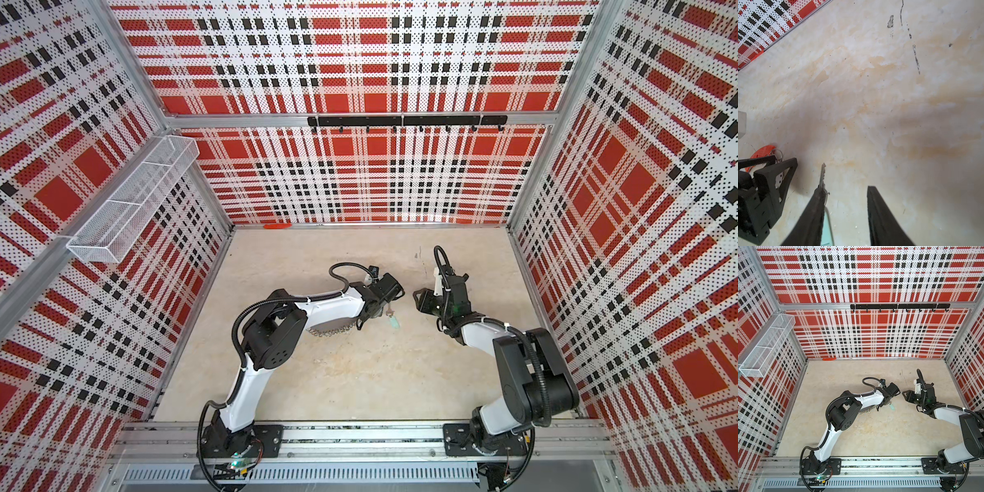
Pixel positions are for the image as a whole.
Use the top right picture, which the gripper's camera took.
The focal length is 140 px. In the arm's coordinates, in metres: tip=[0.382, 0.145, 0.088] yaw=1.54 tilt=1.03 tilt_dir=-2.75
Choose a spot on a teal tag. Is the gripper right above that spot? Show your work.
Teal tag: pixel (828, 228)
Going straight down, the gripper lands at: (882, 194)
Error right in the image: about -0.074 m
Error up in the image: about -0.037 m
Image right, in the arm's axes = (cos(yaw), sin(yaw)) = (cos(1.54), sin(1.54)) = (0.031, 1.000)
Image up, in the arm's axes = (-sin(yaw), cos(yaw)) = (-1.000, 0.031)
Move = error right * image right + error up * image up = -0.074 * (0.031, 1.000) + (-0.037) * (-1.000, 0.031) = (0.035, -0.075) m
Target = tip + move = (0.382, 0.145) + (0.035, -0.075) = (0.417, 0.070) m
Distance to move = sqrt(0.035^2 + (-0.075)^2) = 0.083 m
Lined up (within 0.02 m)? 0.083 >= 0.02, so no
